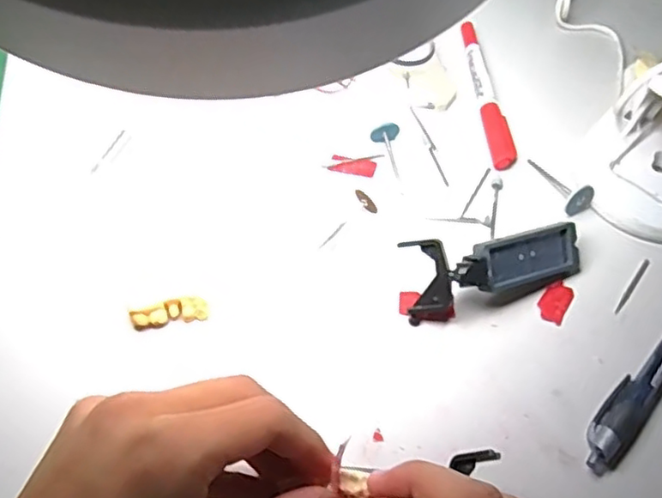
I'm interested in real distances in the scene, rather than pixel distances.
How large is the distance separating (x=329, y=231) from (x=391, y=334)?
0.07m

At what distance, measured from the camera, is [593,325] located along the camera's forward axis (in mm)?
332

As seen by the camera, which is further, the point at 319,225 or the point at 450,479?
the point at 319,225

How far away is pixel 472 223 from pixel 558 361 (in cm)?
9.4

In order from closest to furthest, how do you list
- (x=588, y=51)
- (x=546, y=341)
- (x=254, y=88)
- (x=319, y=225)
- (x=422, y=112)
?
(x=254, y=88) < (x=546, y=341) < (x=319, y=225) < (x=422, y=112) < (x=588, y=51)

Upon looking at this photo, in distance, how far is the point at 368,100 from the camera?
0.42 m

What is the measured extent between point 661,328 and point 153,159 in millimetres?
308

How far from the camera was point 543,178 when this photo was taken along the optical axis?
1.264 feet

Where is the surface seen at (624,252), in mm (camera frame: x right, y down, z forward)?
(169, 2, 359)

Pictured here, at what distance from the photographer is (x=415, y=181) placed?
0.38m

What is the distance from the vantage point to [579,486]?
0.28m

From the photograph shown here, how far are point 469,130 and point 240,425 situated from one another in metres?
0.27

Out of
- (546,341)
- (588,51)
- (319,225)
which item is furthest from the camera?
(588,51)

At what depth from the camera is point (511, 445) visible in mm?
295

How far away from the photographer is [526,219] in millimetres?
368

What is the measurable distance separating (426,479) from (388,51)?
0.15 meters

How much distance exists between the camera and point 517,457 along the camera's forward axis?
29.2 cm

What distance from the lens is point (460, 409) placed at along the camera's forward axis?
0.31m

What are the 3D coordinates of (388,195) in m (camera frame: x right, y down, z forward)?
(0.034, -0.032, 0.373)

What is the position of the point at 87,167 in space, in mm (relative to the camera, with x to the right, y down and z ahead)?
(-149, -50, 382)

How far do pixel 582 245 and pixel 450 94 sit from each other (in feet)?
0.45

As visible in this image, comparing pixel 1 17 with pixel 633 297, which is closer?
pixel 1 17

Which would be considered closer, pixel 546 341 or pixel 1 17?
pixel 1 17
